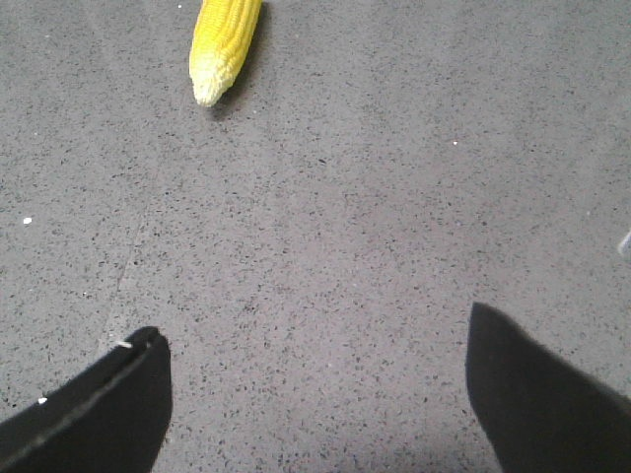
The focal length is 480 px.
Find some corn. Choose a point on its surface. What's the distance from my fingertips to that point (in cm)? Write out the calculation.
Where the fingertips would meet: at (324, 358), depth ≈ 11.7 cm
Corn: at (227, 22), depth ≈ 41.6 cm
Ahead = object depth - fingertip depth = 41.6 - 11.7 = 29.9 cm
Right of the fingertips ≈ -7.5 cm
Down from the fingertips ≈ -20.5 cm
Straight-line distance = √(ahead² + right² + down²) = √(29.9² + (-7.5)² + (-20.5)²) = 37.0 cm
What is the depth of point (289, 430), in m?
0.253
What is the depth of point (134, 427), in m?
0.095
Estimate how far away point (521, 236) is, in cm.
32.6
